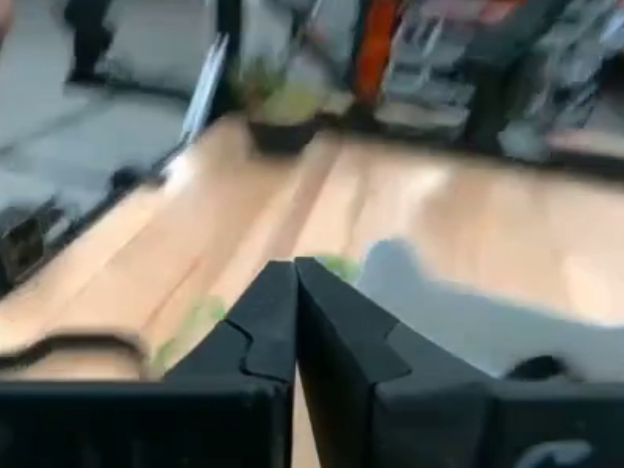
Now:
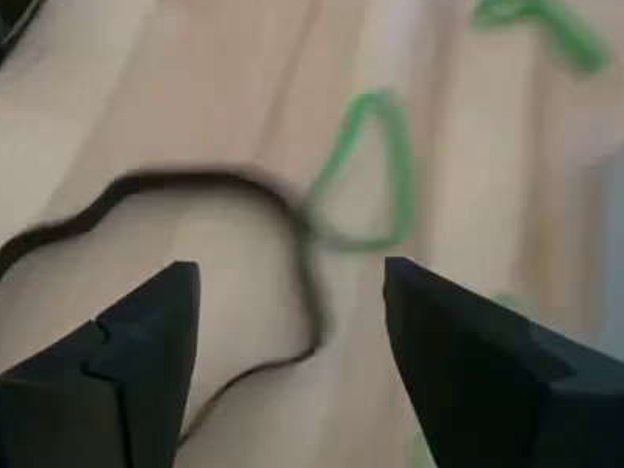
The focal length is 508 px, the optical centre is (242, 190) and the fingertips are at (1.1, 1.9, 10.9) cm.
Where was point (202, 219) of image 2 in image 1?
[92, 363]
